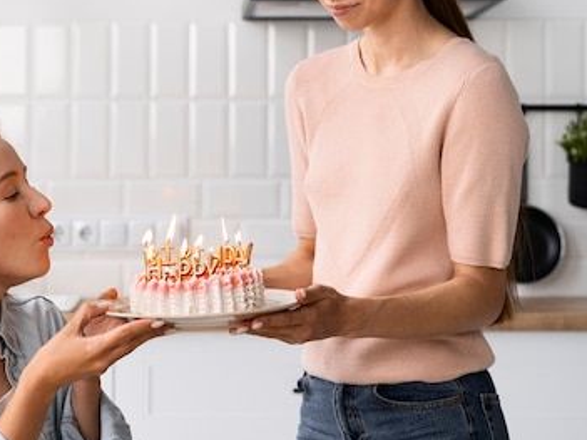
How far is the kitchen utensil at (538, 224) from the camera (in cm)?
401.6
